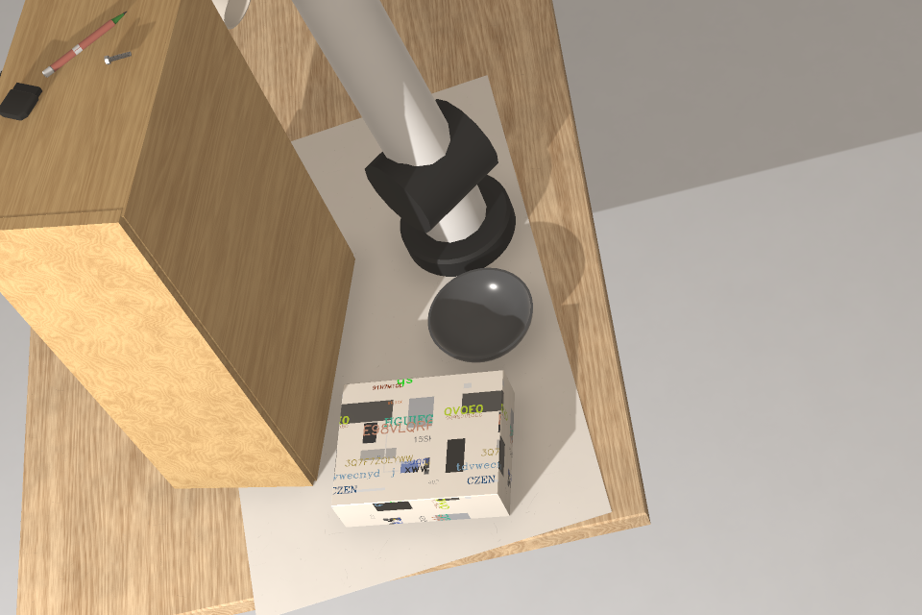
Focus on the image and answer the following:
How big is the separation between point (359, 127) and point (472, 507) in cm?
61.3

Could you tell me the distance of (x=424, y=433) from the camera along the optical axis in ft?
6.235

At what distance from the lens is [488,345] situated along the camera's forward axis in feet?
6.574

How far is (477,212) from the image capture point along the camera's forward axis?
2047mm

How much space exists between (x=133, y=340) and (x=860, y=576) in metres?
1.213

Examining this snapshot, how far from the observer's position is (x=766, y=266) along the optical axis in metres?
2.770

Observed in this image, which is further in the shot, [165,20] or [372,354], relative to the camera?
[372,354]

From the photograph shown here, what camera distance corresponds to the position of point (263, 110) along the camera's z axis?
1867 millimetres

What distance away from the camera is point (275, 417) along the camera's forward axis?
6.100 ft

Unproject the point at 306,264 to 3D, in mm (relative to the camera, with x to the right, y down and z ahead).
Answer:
(-178, -49, 1971)

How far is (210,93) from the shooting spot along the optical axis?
173.5 cm

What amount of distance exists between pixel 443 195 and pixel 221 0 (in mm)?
399

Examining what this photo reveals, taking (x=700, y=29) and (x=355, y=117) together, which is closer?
(x=355, y=117)

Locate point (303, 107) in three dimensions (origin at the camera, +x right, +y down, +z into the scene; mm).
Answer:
(-213, -270, 2296)

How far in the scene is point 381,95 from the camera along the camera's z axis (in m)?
1.865

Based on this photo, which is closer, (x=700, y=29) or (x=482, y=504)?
(x=482, y=504)

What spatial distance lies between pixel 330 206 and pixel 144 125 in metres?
0.607
